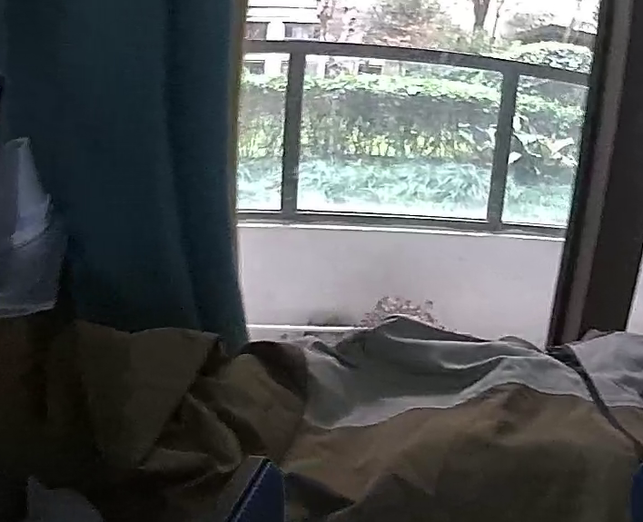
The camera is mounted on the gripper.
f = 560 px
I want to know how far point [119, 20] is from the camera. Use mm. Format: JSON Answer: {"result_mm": 353}
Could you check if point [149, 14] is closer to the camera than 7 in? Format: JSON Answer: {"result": false}
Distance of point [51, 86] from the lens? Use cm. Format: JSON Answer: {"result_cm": 39.2}
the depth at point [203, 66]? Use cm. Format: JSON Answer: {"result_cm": 36.8}
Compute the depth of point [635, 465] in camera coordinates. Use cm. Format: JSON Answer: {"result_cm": 28.8}
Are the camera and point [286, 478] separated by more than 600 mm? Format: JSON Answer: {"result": false}
